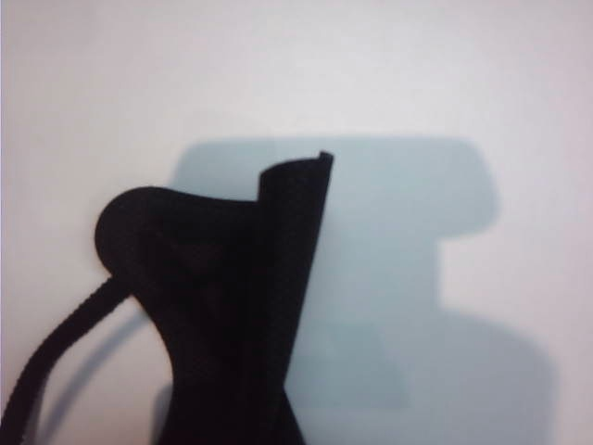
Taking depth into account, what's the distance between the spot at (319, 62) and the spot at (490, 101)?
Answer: Measured point to point, the spot at (319, 62) and the spot at (490, 101) are 4 cm apart.
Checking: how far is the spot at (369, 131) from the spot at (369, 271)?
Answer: The 3D distance between the spot at (369, 131) and the spot at (369, 271) comes to 3 cm.
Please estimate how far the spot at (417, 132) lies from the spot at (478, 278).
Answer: As the crow flies, the spot at (417, 132) to the spot at (478, 278) is 4 cm.
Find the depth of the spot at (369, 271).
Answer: The depth of the spot at (369, 271) is 10 cm.
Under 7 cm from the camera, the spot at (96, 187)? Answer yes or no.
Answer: No
